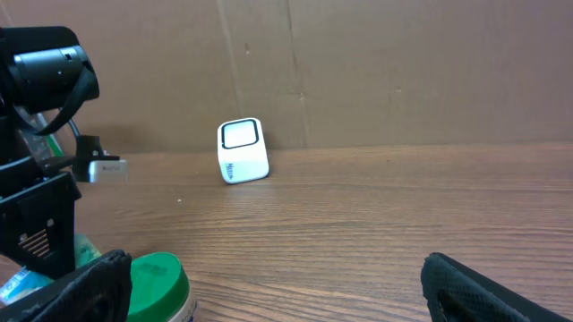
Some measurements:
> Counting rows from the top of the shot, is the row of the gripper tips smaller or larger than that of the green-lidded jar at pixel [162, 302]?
smaller
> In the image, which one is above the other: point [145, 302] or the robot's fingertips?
the robot's fingertips
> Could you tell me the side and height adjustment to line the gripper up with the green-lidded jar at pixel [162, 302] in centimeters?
left: 9.4 cm / down: 12.2 cm
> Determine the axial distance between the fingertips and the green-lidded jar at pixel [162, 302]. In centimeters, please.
8.4 cm
